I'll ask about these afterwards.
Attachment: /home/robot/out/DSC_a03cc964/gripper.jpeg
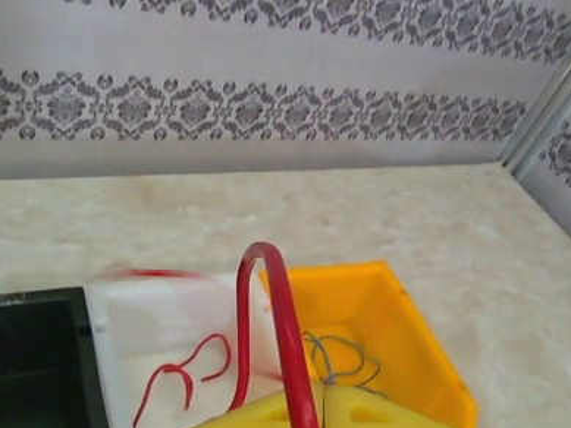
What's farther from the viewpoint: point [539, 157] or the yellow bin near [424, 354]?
Point [539, 157]
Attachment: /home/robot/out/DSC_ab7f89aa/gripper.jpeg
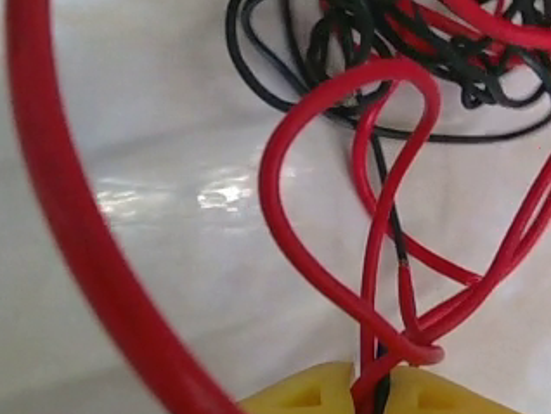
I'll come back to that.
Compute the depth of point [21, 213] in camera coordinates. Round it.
11cm
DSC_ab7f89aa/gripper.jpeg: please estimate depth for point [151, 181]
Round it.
11cm
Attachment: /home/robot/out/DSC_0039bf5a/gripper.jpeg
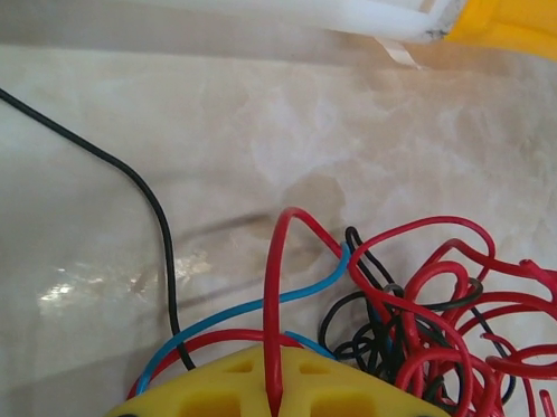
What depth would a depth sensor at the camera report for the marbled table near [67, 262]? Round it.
10cm
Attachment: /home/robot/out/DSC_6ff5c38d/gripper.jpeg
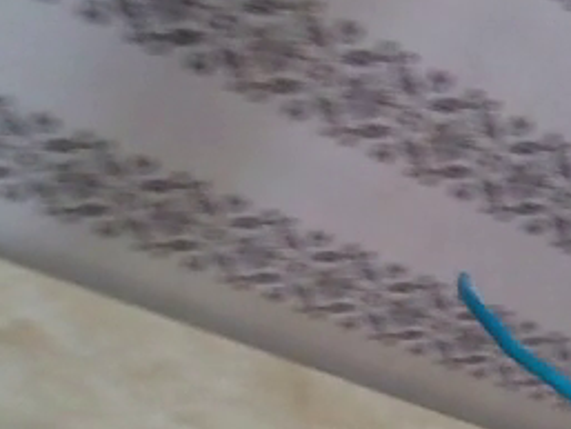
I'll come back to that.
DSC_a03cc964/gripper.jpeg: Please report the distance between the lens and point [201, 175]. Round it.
62cm
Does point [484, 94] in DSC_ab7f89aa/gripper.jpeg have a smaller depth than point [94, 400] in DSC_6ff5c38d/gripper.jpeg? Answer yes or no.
Yes
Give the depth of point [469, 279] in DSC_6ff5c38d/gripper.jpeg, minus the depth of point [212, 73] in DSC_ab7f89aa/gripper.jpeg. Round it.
47cm
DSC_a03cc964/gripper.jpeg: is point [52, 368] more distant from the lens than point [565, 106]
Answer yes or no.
No
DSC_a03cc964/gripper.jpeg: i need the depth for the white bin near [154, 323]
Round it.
41cm
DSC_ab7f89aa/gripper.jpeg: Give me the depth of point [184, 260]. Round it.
12cm
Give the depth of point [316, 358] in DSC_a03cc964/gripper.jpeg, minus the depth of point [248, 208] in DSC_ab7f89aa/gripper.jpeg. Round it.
36cm
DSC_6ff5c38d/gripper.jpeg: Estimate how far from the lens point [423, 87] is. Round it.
50cm
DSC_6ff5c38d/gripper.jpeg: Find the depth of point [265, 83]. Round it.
50cm
